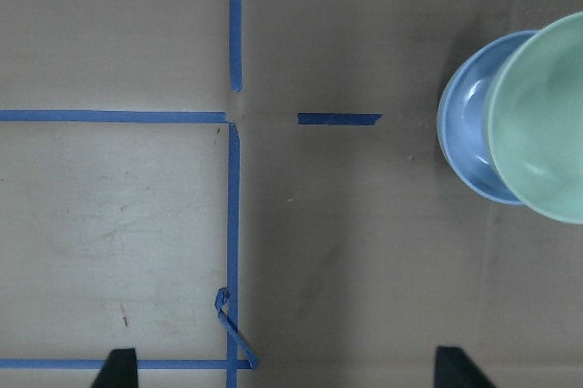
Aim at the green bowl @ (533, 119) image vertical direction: up
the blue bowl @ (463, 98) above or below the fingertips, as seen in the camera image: above
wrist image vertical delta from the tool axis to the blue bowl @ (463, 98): 9.9 centimeters up
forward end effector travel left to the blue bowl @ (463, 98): 26.6 centimeters
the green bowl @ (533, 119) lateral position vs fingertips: 19.8 centimeters right
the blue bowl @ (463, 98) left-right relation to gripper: right
